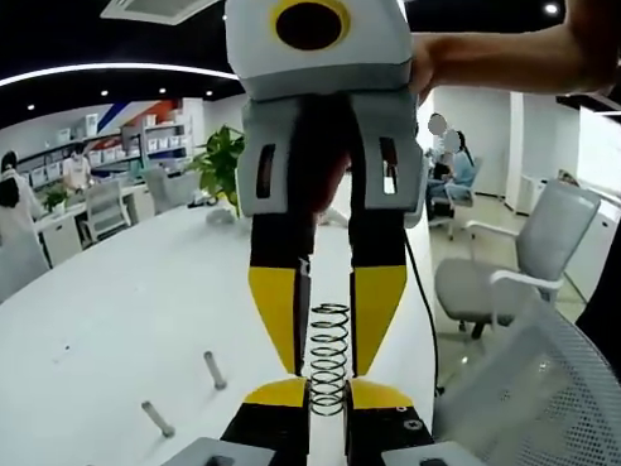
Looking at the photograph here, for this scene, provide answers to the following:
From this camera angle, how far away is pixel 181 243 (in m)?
0.787

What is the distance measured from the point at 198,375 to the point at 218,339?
0.078 m

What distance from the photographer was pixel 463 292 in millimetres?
894

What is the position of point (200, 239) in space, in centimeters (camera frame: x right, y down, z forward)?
(-35.4, 1.5, 80.4)

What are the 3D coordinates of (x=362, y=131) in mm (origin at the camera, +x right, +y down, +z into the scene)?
(22, -45, 110)

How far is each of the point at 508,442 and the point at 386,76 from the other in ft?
0.988

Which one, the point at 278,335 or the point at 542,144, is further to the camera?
the point at 542,144

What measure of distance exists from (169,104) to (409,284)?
676.6 cm

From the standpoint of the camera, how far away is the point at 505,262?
216.7cm

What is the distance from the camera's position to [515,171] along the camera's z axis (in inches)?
141.60

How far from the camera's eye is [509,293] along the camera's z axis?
28.16 inches

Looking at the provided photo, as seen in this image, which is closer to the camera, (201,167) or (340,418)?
(340,418)

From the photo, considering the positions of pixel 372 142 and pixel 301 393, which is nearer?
pixel 301 393

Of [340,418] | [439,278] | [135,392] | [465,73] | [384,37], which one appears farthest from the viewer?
[439,278]

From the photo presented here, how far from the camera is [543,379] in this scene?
13.5 cm

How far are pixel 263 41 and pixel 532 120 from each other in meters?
5.278

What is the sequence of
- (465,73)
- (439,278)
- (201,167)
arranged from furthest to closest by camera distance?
(439,278) → (201,167) → (465,73)

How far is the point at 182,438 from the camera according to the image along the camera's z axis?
0.668ft

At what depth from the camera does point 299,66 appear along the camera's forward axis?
9.6 centimetres

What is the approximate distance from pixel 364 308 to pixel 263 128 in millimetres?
92

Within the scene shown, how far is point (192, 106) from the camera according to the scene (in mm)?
5820

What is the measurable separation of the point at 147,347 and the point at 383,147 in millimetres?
437

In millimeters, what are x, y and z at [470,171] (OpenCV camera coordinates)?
(1910, -796, 2762)
